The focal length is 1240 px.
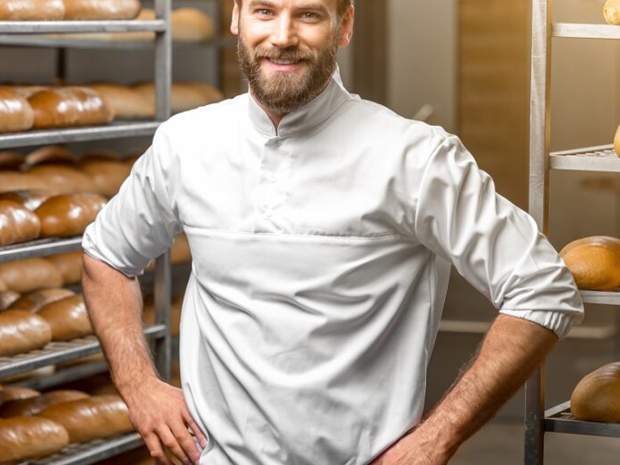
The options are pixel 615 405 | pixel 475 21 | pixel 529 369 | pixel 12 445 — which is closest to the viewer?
pixel 529 369

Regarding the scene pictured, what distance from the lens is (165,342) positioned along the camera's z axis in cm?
337

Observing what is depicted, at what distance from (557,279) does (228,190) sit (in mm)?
578

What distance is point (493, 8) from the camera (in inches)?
215

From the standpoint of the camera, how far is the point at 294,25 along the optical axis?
2.00 m

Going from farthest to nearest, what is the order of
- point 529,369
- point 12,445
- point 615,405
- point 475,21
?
1. point 475,21
2. point 12,445
3. point 615,405
4. point 529,369

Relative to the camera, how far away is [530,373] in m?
2.05

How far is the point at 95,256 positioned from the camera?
2.42 meters

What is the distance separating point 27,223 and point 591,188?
312cm

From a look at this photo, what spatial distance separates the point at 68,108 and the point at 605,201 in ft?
9.85

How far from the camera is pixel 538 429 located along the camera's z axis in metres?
2.43

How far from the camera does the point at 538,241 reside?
2.01 metres

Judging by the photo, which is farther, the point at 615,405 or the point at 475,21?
the point at 475,21

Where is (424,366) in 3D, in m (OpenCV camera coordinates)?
(0.19, 0.23, 2.08)

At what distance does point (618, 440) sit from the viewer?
5175mm

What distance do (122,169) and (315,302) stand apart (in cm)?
214

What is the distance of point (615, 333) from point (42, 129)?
10.4 ft

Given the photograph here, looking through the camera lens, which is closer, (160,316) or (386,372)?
(386,372)

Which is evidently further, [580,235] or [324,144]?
[580,235]

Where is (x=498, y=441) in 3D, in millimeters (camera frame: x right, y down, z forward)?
(791, 876, 5213)

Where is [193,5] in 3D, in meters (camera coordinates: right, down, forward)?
(-0.55, -1.07, 5.85)

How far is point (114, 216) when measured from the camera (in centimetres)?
238

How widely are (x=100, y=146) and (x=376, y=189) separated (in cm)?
357
